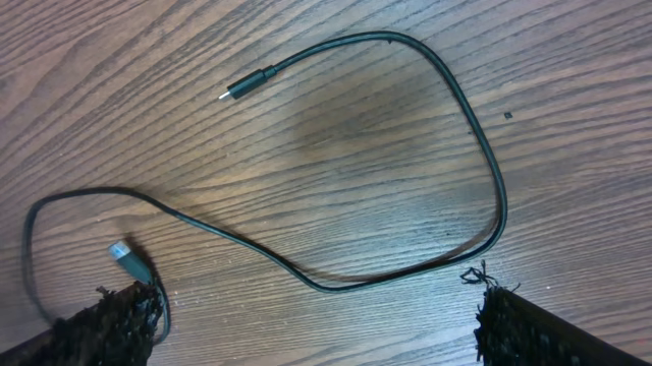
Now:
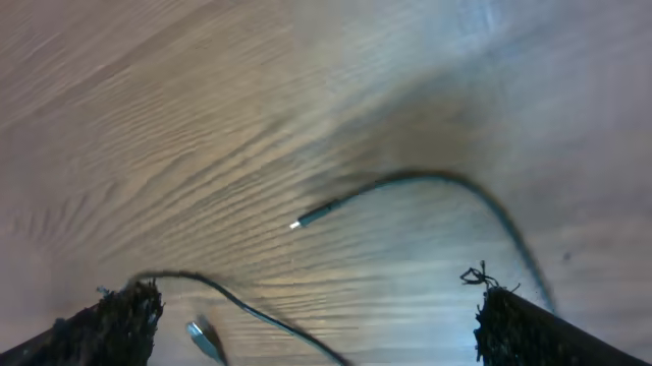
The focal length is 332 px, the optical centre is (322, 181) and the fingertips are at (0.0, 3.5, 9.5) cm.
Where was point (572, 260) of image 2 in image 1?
[512, 120]
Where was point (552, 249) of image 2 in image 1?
[492, 107]
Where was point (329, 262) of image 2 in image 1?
[269, 152]
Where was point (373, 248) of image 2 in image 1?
[317, 128]
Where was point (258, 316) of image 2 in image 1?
[197, 225]
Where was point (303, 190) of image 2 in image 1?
[234, 68]
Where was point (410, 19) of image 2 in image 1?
out of view
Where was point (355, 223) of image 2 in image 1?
[296, 100]
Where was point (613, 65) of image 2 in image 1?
out of view
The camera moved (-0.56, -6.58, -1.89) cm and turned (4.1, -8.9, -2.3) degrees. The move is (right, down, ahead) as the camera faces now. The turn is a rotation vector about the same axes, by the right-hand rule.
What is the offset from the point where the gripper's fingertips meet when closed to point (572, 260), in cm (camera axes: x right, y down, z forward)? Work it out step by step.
Match in image 1: (512, 120)
Lens distortion: small
With the camera's turn undone = (512, 120) rotated by (-4.1, 8.9, 2.3) degrees = (587, 148)
Disparity in y = 148 - 260 = -112 px
Pixels from centre = 148 - 181 = -33 px
Depth = (focal length * move down - pixels from centre * move ahead) / disparity = (332 * (-6.58) - (-33) * (-1.89)) / (-112) = (-2184.56 - 62.37) / (-112) = -2246.93 / (-112) = 20.1 cm
Right of the camera: about 15.3 cm
Down from the camera: about 4.9 cm
From the fingertips = (right, down, depth) - fingertips = (15.3, 4.9, 20.1) - (0.0, 3.5, 9.5) = (15.3, 1.4, 10.6) cm
Between the fingers? no
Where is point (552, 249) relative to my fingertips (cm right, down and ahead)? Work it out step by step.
Match in image 1: (492, 107)
Lens distortion: small
With the camera's turn undone = (492, 107) rotated by (-4.1, 8.9, 2.3) degrees = (563, 134)
Disparity in y = 134 - 249 = -115 px
Pixels from centre = 134 - 181 = -47 px
Depth = (focal length * move down - pixels from centre * move ahead) / disparity = (332 * (-6.58) - (-47) * (-1.89)) / (-115) = (-2184.56 - 88.83) / (-115) = -2273.39 / (-115) = 19.8 cm
Right of the camera: about 13.9 cm
Down from the camera: about 4.1 cm
From the fingertips = (right, down, depth) - fingertips = (13.9, 4.1, 19.8) - (0.0, 3.5, 9.5) = (13.9, 0.6, 10.3) cm
Between the fingers? no
